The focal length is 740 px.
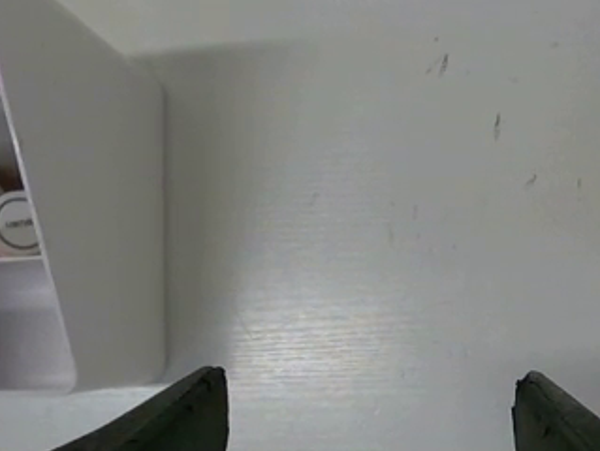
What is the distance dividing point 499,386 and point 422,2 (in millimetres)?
172

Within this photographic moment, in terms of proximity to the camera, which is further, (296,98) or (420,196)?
(296,98)

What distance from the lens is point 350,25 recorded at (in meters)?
0.34

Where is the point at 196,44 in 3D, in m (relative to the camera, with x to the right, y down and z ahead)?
(-0.047, -0.084, 0.363)

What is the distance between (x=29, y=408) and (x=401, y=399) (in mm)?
178

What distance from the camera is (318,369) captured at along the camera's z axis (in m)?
0.32

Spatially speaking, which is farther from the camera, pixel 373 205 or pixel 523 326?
pixel 373 205

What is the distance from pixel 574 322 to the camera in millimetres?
293

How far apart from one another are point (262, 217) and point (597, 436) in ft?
0.82

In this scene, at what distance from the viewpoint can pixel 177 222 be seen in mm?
352

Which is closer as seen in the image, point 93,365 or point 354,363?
point 93,365

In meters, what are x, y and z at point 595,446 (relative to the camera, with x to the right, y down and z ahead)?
(0.040, 0.030, 0.095)

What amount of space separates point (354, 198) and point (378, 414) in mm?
95

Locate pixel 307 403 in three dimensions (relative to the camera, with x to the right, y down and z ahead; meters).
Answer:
(0.004, 0.078, 0.321)

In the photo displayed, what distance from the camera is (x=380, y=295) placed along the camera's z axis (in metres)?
0.32

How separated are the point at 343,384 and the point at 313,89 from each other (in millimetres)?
133

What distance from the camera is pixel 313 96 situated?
1.121 feet

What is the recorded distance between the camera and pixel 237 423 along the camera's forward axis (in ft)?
1.08

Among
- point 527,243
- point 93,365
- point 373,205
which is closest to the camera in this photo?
point 93,365

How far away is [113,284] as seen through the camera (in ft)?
0.98

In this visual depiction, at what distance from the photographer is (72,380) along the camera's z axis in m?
0.28

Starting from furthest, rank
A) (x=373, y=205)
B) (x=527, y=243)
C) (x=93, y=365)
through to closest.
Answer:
(x=373, y=205)
(x=527, y=243)
(x=93, y=365)

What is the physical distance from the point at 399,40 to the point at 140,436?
26.3 cm
